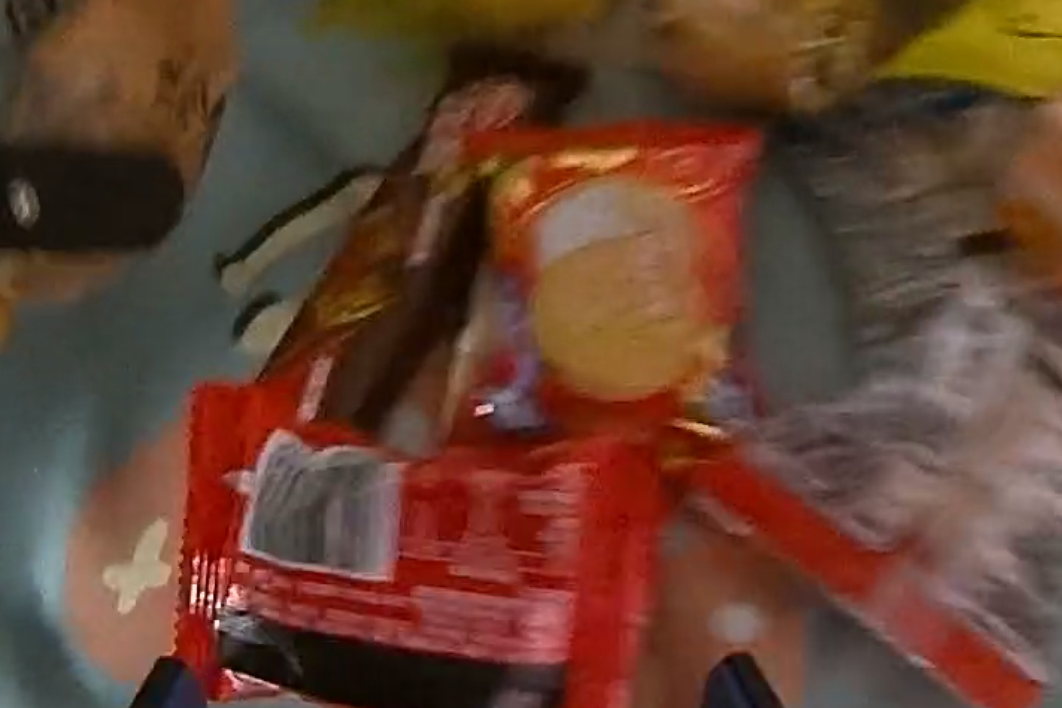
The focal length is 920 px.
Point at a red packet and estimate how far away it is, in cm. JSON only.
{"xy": [473, 590], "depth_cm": 14.5}
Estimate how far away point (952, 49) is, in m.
0.140
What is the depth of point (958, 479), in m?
0.126
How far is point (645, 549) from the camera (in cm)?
14.7
